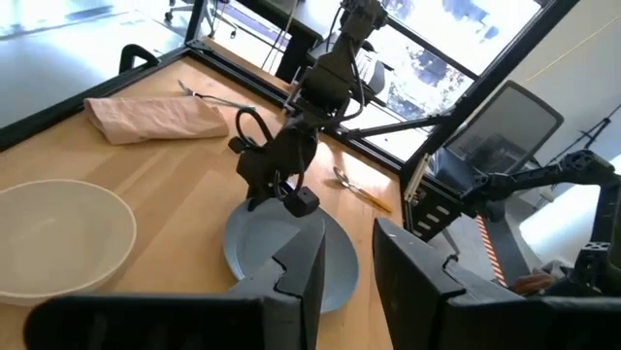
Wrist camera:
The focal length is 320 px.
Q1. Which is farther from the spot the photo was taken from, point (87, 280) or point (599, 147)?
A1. point (599, 147)

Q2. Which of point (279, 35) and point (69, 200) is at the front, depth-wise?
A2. point (69, 200)

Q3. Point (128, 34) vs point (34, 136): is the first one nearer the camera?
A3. No.

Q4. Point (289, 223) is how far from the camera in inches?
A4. 24.2

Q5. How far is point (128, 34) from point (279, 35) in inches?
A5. 75.6

